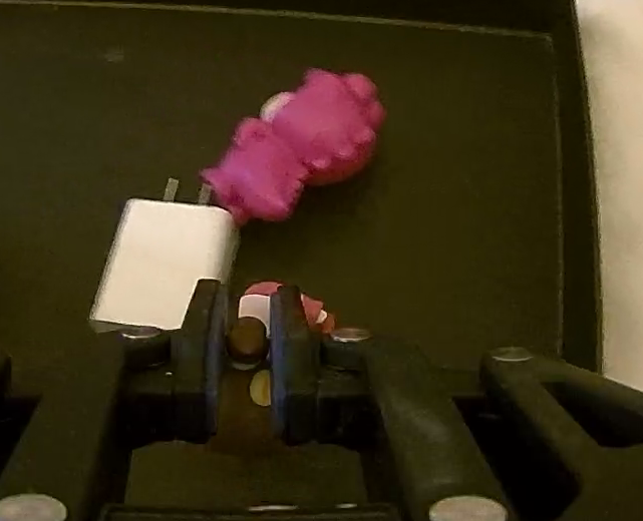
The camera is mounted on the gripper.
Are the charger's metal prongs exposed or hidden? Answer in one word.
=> Exposed
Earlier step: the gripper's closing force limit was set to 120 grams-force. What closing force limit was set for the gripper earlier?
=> The gripper's closing force limit was set to 120 grams-force.
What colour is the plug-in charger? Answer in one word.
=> White
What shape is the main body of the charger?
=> A block with rounded corners
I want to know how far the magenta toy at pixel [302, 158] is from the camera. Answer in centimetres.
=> 24.2 cm
